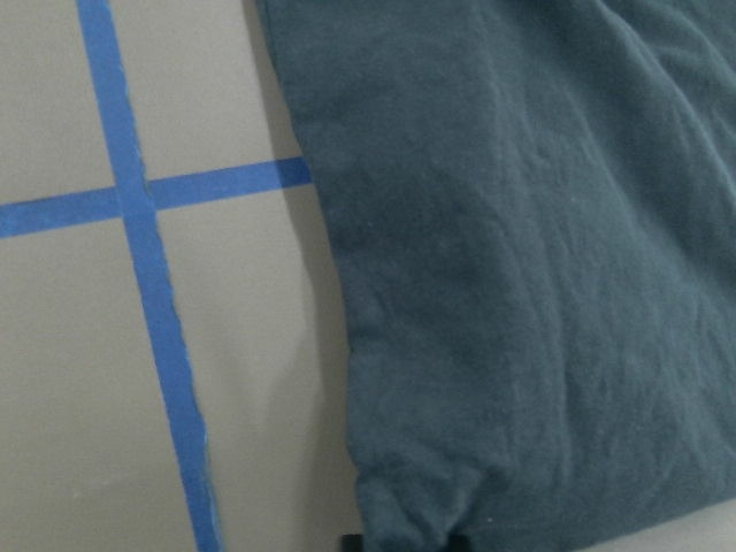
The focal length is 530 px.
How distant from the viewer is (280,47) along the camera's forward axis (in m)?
0.183

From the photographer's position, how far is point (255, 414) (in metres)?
0.168

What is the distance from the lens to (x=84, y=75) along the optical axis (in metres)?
0.169

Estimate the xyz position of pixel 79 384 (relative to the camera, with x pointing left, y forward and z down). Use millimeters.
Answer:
(84, 156, 31)

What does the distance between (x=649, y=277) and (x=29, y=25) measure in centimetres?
23.0

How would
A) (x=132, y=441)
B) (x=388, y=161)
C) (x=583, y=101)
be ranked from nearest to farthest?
(x=132, y=441)
(x=388, y=161)
(x=583, y=101)

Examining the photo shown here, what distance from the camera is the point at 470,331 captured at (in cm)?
17.3

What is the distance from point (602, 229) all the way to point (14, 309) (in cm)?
19.6

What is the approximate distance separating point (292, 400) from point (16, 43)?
14.1 centimetres

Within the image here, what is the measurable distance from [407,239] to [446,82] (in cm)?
5.7

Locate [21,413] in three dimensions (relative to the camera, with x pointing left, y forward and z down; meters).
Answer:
(0.099, 0.152, 0.038)

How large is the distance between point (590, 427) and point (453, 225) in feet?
0.275

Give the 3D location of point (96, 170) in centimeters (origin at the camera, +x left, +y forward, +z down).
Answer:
(8.4, 16.6, -3.4)

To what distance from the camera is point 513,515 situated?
0.564 feet

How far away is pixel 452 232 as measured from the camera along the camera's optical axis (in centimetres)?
17.6

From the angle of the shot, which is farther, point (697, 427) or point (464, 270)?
point (697, 427)

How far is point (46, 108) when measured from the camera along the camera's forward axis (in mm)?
164

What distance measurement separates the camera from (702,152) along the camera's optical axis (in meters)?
0.212

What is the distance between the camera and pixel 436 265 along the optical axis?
6.94 inches

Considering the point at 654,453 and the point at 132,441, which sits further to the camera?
the point at 654,453

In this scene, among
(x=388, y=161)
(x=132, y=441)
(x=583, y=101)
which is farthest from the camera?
(x=583, y=101)

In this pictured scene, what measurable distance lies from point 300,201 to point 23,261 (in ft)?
0.279

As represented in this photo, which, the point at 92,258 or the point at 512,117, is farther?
the point at 512,117
